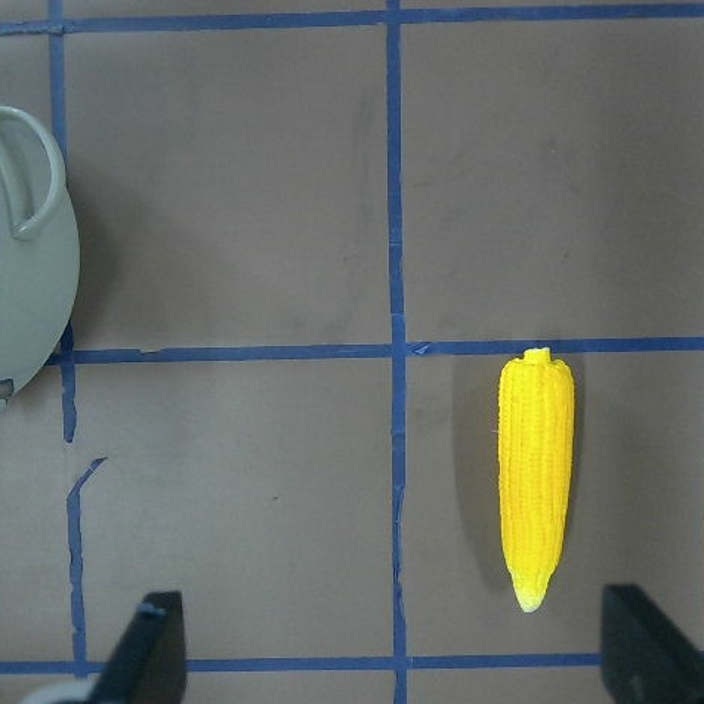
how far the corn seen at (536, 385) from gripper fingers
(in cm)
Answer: 32.6
